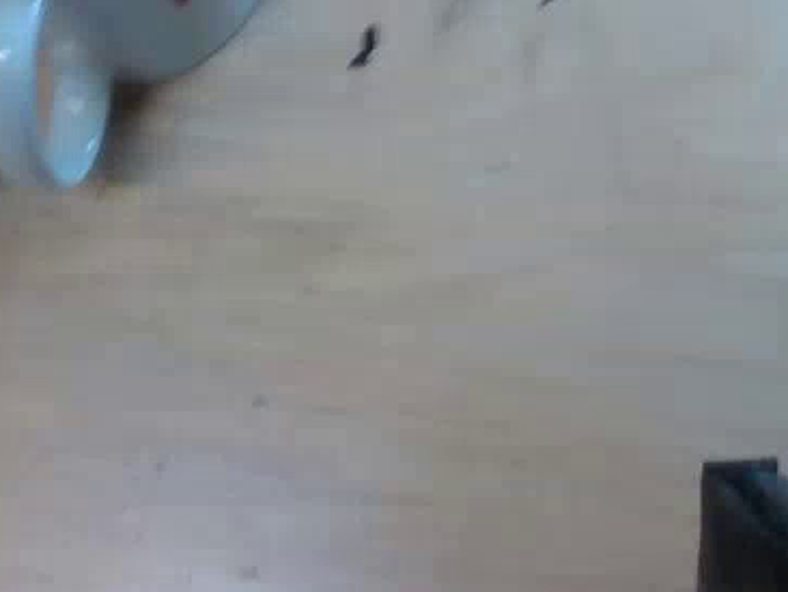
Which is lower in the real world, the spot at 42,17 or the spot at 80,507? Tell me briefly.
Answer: The spot at 80,507 is lower.
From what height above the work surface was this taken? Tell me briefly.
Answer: It's 365 mm up.
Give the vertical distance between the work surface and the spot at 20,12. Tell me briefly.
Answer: Its height is 83 mm.
